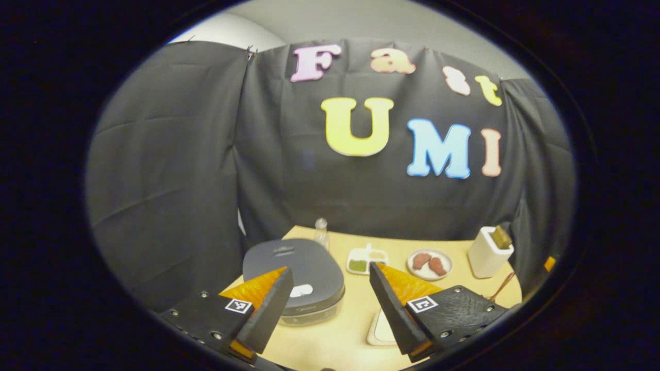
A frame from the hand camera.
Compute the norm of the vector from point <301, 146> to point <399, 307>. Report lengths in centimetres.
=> 81.2 centimetres.
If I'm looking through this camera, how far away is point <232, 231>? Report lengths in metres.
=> 0.794 metres.
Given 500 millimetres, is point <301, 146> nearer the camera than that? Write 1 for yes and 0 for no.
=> 0
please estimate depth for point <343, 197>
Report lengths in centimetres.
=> 82.6 centimetres.
